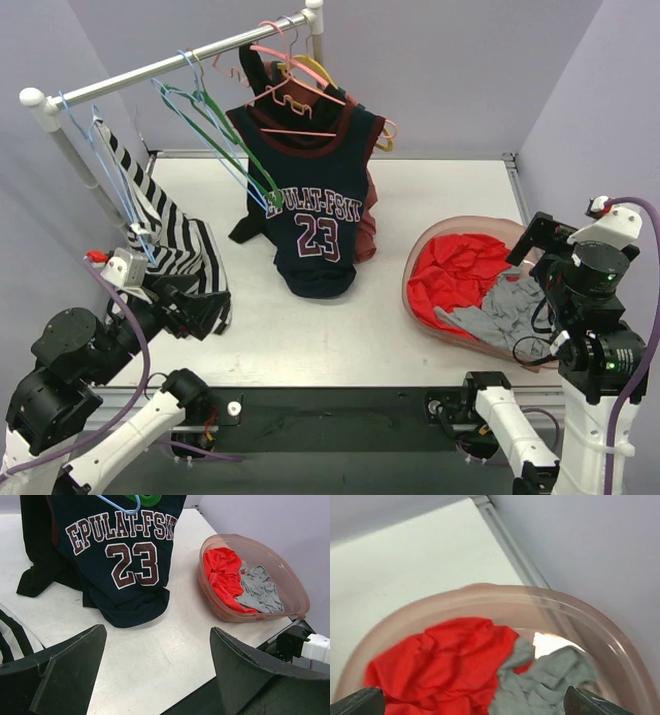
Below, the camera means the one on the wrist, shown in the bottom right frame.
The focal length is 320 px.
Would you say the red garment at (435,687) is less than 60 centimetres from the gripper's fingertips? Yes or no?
Yes.

